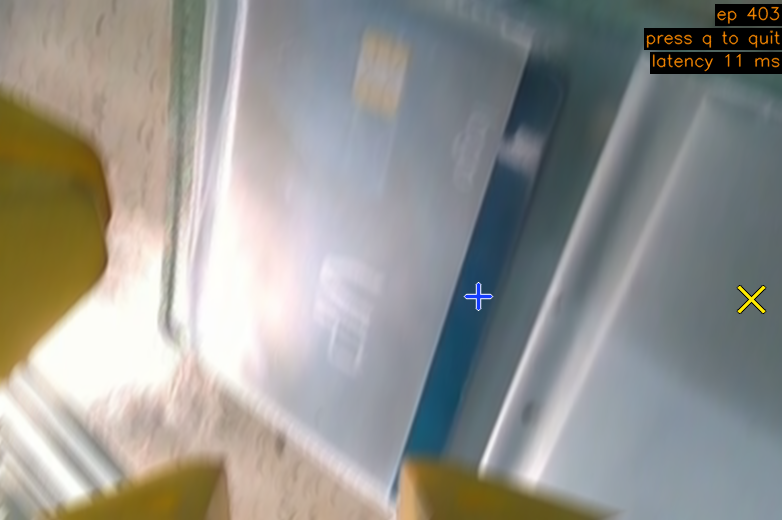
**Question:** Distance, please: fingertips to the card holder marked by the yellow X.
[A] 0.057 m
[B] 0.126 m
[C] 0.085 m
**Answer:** A

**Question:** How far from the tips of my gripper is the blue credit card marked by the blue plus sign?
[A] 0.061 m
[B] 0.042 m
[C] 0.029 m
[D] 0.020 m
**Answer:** B

